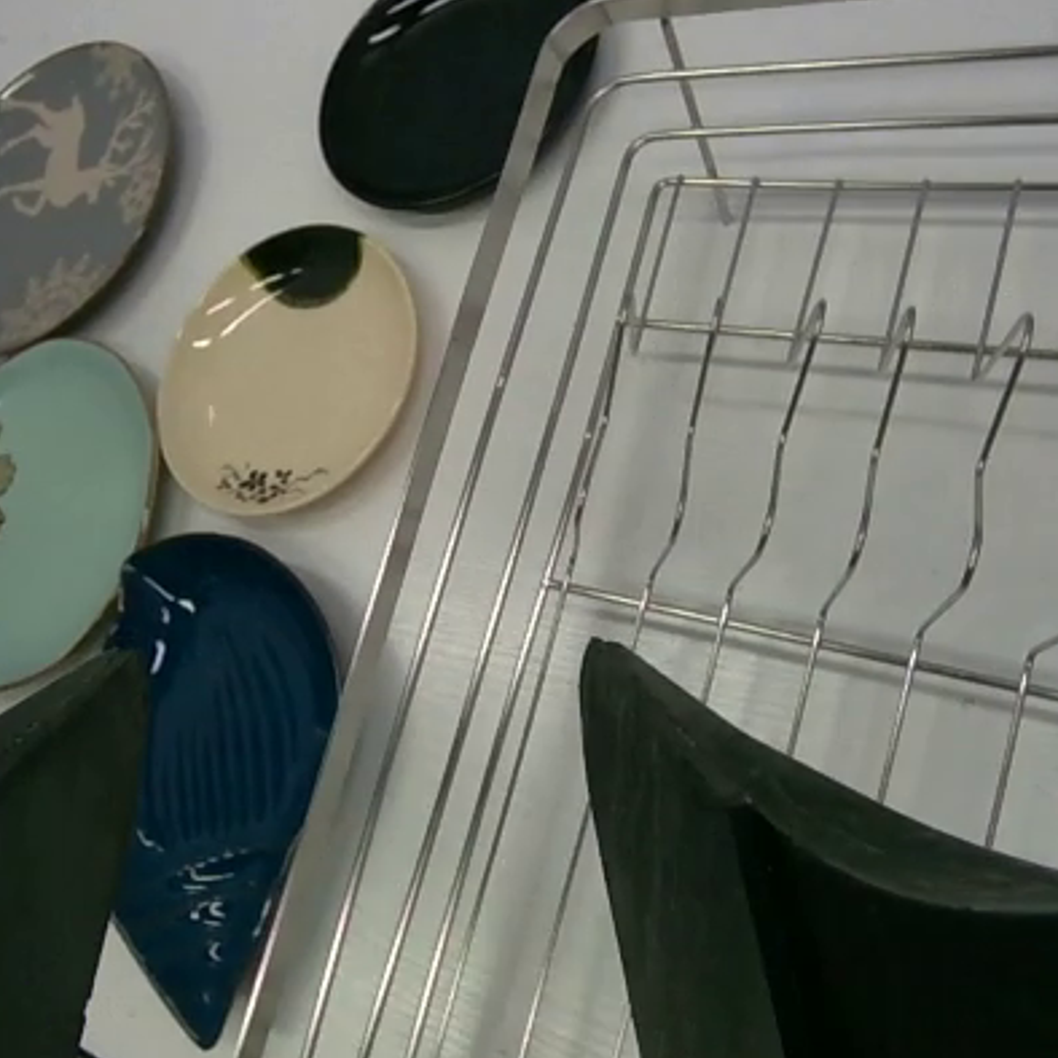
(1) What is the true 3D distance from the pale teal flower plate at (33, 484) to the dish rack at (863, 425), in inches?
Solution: 16.8
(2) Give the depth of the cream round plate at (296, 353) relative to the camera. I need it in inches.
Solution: 20.8
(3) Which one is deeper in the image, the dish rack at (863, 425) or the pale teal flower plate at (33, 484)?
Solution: pale teal flower plate
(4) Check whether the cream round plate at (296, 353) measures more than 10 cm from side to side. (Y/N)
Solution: Y
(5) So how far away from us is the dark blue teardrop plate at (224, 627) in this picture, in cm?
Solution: 47.5
